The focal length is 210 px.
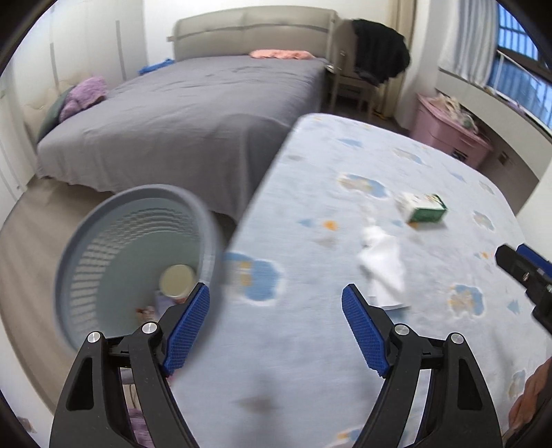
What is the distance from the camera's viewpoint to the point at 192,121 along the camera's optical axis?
40.6 centimetres

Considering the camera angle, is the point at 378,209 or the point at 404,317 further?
the point at 378,209

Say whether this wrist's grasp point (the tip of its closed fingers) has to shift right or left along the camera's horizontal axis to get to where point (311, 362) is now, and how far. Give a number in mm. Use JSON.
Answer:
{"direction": "right", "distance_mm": 31}

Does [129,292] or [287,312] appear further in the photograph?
[129,292]

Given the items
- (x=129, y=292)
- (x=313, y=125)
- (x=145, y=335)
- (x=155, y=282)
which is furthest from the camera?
(x=313, y=125)

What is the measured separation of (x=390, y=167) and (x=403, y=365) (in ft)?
1.263

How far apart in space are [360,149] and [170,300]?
49.4cm

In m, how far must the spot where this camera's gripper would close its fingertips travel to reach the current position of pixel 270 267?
0.085

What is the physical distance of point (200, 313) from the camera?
95mm

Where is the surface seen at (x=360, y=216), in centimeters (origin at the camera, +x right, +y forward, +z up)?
(11.1, 26.5, 1.8)

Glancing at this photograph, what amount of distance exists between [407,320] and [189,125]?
1.713ft

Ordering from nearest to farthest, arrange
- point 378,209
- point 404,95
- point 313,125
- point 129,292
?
point 378,209 → point 129,292 → point 313,125 → point 404,95

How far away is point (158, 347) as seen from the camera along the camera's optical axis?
2.42 inches

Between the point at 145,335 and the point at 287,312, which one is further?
the point at 287,312

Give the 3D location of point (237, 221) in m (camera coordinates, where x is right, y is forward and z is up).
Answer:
(-0.102, 0.546, 0.024)

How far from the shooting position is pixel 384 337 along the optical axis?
0.066 meters

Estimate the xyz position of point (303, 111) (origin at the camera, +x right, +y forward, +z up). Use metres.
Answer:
(0.082, 0.563, 0.359)

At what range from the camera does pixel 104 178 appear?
588 millimetres

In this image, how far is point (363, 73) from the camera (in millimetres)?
974

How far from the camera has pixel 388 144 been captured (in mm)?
414

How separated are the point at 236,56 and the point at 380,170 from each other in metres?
2.182

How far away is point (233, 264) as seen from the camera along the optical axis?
0.216m

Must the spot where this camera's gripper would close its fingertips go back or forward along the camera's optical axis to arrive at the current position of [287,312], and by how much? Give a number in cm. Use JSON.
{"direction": "forward", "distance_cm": 5.5}

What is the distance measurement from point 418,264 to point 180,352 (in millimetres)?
264

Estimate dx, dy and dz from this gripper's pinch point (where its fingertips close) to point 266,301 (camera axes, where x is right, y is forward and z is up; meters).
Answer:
(-0.009, 0.062, -0.032)

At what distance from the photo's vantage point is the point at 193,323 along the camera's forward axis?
0.279 feet

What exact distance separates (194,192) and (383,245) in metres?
0.467
